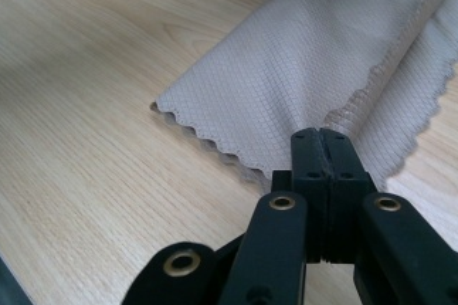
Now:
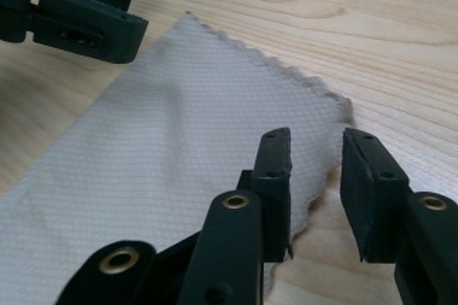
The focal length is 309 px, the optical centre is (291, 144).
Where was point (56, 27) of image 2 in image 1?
moved
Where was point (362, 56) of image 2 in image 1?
out of view
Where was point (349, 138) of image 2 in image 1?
on the gripper
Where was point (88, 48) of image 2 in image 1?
moved
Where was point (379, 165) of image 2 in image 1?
on the gripper
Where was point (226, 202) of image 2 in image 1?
on the gripper
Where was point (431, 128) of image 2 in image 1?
out of view
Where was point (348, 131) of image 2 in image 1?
on the gripper
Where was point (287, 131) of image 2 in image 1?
on the gripper
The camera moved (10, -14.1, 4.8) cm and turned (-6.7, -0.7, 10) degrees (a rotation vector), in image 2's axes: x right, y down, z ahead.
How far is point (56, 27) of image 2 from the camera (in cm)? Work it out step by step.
Match in image 1: it moved, so can't triangulate
Estimated depth ≈ 12.5 cm
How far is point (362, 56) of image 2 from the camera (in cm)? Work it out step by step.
Match in image 1: out of view, so can't triangulate
Estimated depth ≈ 15.9 cm
